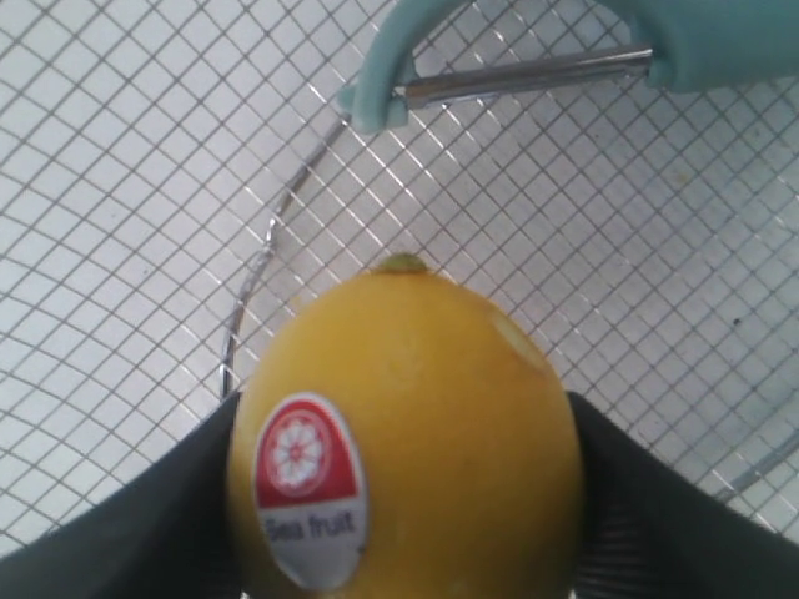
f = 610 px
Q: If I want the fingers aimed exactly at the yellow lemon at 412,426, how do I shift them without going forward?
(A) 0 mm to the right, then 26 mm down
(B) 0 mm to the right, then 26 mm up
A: (B) 0 mm to the right, then 26 mm up
